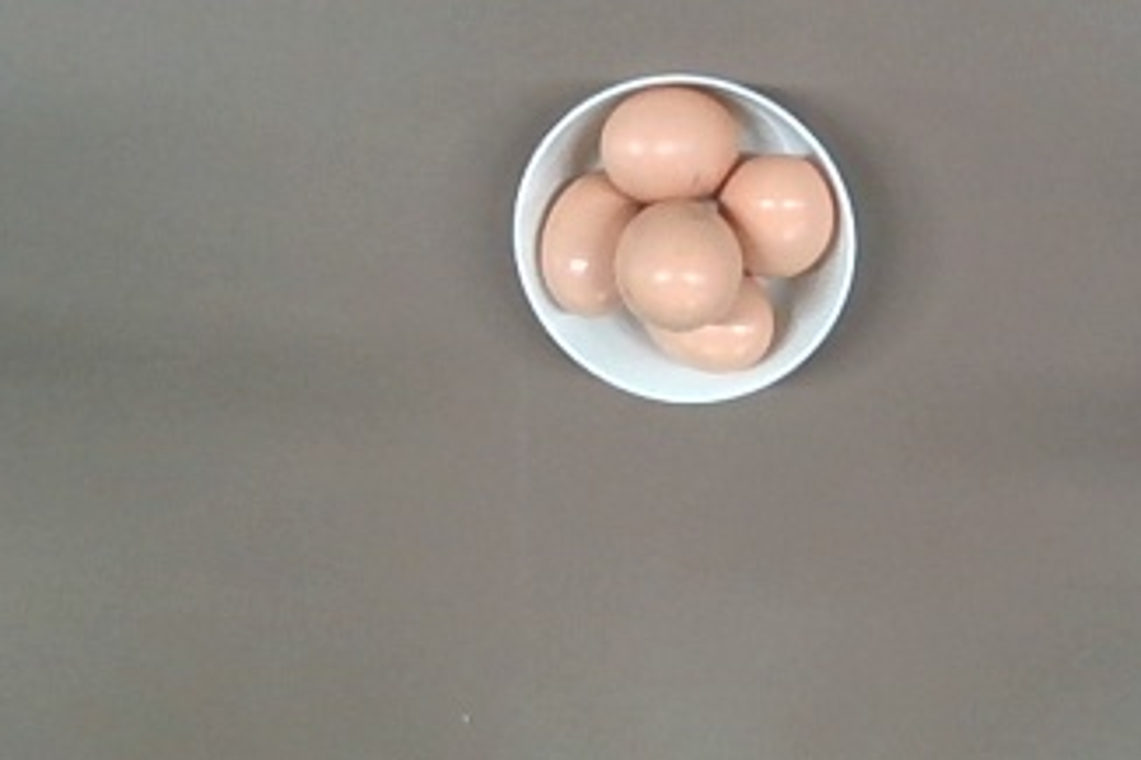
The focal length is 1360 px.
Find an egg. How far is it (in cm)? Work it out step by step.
Pixel: (673, 138)
Opposite edges: (600, 148), (736, 137)
Size in pixels = sqrt((736 - 600)^2 + (148 - 137)^2) = 136 px
Physical size: about 4.7 cm
Depth = focal length * physical size / size in pixels = 1360 * 4.7 / 136 = 47.0 cm
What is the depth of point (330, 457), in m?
0.57
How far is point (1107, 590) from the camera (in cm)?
56.9
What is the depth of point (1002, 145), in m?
0.50
